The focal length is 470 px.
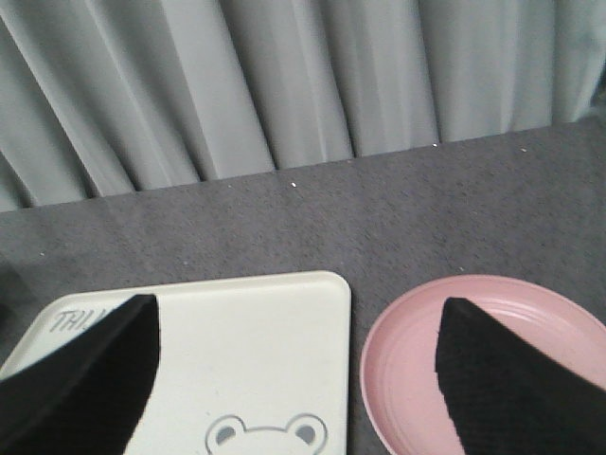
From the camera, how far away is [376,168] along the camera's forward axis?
69.2 centimetres

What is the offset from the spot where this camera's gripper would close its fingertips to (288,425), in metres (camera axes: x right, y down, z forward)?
(-0.011, 0.146, 0.272)

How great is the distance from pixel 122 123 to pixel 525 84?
1.968ft

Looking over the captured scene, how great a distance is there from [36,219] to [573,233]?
804 mm

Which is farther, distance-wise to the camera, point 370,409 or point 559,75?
point 559,75

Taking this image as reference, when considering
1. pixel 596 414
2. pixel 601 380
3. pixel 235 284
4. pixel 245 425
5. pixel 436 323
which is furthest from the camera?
pixel 235 284

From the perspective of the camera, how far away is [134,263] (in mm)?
636

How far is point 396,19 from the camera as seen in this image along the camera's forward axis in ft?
1.97

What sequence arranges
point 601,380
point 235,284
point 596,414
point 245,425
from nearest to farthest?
point 596,414, point 601,380, point 245,425, point 235,284

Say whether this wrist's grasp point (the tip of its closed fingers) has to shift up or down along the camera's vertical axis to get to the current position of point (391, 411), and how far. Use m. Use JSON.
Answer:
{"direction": "down", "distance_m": 0.128}

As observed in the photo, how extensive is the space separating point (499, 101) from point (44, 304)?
2.210ft

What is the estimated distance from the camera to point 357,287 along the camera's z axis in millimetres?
504

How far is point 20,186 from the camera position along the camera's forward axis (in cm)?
85.4

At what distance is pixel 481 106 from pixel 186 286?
47.9 centimetres

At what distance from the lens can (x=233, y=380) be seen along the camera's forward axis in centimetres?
44.1

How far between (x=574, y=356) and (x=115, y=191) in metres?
0.71

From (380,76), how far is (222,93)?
0.744ft

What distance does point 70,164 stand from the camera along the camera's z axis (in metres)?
0.80

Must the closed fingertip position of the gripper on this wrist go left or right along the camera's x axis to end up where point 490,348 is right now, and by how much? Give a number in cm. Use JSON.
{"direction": "right", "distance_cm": 3.7}

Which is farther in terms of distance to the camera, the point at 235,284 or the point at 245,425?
the point at 235,284

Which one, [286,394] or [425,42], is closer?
[286,394]

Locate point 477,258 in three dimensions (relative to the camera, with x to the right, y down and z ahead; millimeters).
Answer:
(185, 48, 496)

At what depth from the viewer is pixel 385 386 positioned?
0.39 m

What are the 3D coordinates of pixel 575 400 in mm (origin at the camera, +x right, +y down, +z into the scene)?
(43, 29, 74)

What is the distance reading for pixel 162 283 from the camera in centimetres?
58.7

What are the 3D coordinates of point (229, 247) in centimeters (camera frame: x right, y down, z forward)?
(-9.5, 4.6, 61.7)

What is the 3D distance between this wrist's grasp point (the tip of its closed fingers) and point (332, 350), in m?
0.33
